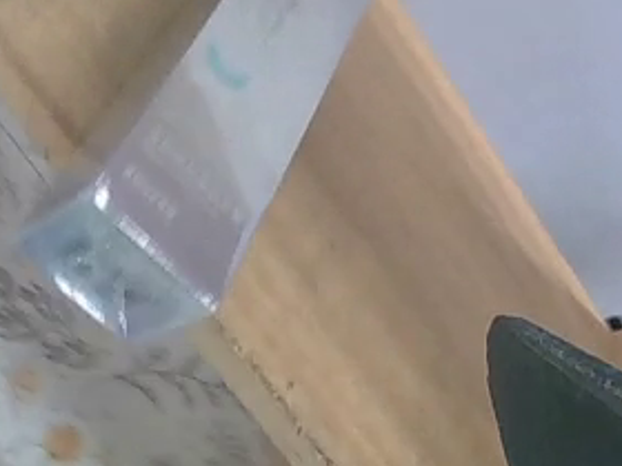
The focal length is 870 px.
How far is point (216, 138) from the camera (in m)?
0.225
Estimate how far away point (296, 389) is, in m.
0.270
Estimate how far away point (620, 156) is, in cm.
68.2
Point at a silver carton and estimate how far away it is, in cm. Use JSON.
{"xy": [145, 227], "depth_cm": 20.0}
